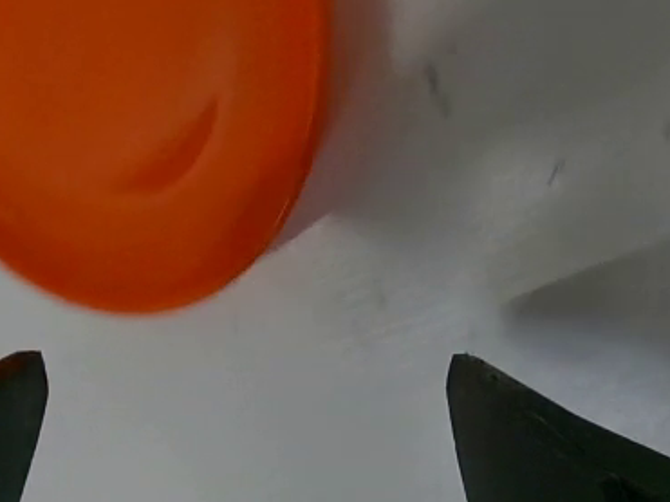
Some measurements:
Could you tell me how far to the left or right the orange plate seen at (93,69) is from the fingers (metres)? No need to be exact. 0.04 metres left.
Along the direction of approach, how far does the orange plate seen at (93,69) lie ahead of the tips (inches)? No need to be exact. 3 inches.
